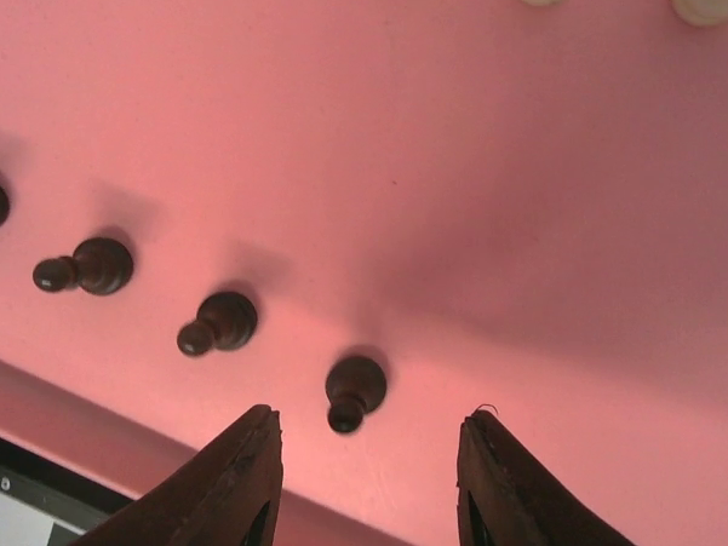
As far as I can tell, the surface at 505,13 is 10.6 cm from the camera.
Along the camera's viewing axis, the surface at 434,367 is 12.1 cm out.
The actual distance between the surface at 505,13 and the surface at 172,319 is close to 11.3 cm.
The camera's distance to the surface at 723,365 comes out to 11.2 cm.
The camera's distance to the surface at 172,319 comes out to 12.9 cm.
